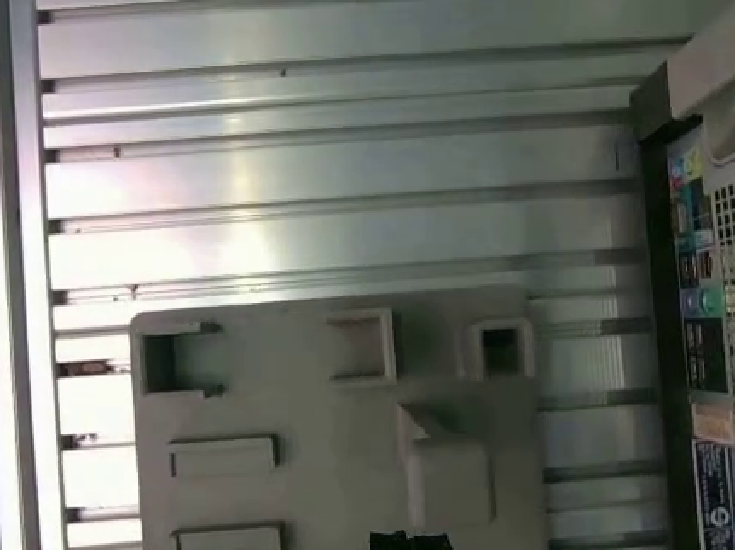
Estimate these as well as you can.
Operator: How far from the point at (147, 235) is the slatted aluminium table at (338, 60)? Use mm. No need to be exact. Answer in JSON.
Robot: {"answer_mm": 145}
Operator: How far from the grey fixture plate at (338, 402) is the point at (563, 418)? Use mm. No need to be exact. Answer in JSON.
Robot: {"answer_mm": 125}
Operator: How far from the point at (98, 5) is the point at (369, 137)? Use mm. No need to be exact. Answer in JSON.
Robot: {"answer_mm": 170}
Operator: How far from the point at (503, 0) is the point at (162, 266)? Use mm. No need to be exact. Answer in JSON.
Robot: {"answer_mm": 243}
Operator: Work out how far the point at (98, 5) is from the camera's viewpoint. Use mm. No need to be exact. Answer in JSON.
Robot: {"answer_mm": 384}
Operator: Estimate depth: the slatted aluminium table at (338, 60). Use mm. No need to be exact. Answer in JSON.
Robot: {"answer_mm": 384}
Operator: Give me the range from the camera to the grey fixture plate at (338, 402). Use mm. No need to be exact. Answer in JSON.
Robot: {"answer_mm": 360}
